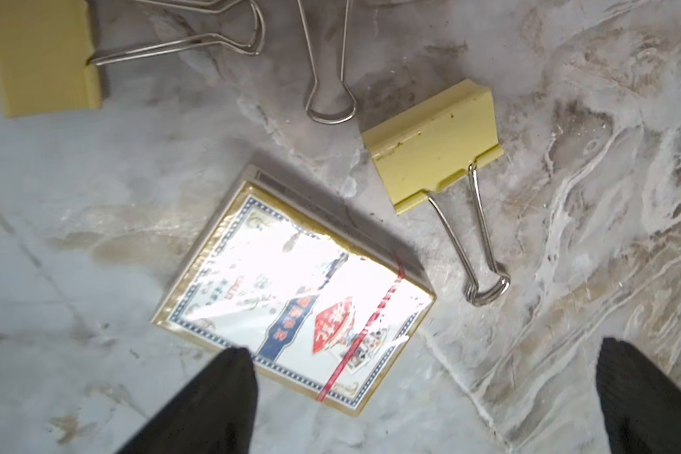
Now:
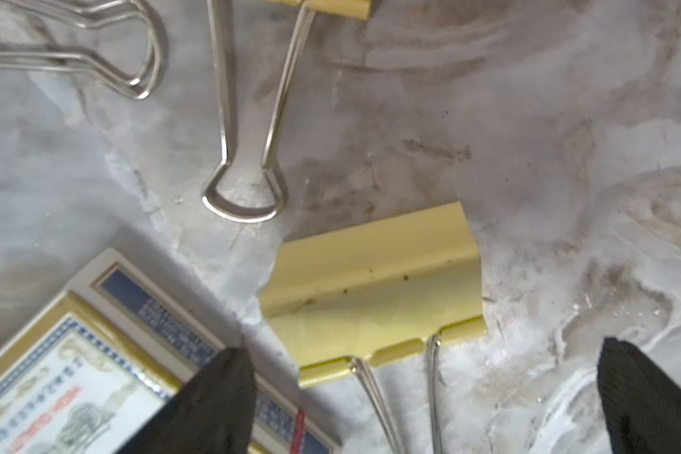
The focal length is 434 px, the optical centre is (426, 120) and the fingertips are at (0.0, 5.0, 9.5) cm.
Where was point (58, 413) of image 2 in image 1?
[252, 269]
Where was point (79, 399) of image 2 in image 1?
[264, 254]
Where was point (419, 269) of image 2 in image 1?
[458, 108]
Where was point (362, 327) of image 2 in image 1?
[429, 163]
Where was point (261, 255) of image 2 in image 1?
[349, 145]
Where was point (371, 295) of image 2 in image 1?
[433, 134]
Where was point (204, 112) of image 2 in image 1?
[295, 56]
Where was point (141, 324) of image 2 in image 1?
[291, 199]
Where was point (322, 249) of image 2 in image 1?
[392, 123]
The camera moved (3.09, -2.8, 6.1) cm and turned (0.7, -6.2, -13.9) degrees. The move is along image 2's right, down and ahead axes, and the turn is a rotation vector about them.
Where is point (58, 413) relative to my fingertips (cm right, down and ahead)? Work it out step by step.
Match in image 1: (252, 269)
Lens distortion: small
Without the rotation = (252, 269) rotated by (-0.7, 6.2, 13.9) degrees = (274, 230)
Disparity in x = 274 - 58 = 216 px
Pixels from centre = 274 - 426 = -152 px
Depth = (focal length * move right - pixels from centre * move ahead) / disparity = (434 * 3.09 - (-152) * 6.1) / 216 = (1341.06 - (-927.2)) / 216 = 2268.26 / 216 = 10.5 cm
Right of the camera ≈ -8.9 cm
Down from the camera ≈ 6.7 cm
From the fingertips = (right, down, depth) - fingertips = (-8.9, 6.7, 10.5) - (0.0, 5.0, 9.5) = (-8.9, 1.7, 1.0) cm
Between the fingers? no
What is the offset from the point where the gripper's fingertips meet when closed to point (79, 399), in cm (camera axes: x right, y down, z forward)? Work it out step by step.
Match in image 1: (264, 254)
Lens distortion: small
Without the rotation = (264, 254) rotated by (-0.7, 6.2, 13.9) degrees = (288, 219)
Disparity in x = 288 - 79 = 209 px
Pixels from centre = 288 - 426 = -138 px
Depth = (focal length * move right - pixels from centre * move ahead) / disparity = (434 * 3.09 - (-138) * 6.1) / 209 = (1341.06 - (-841.8)) / 209 = 2182.86 / 209 = 10.4 cm
Right of the camera ≈ -8.3 cm
Down from the camera ≈ 6.3 cm
From the fingertips = (right, down, depth) - fingertips = (-8.3, 6.3, 10.4) - (0.0, 5.0, 9.5) = (-8.3, 1.3, 0.9) cm
Between the fingers? no
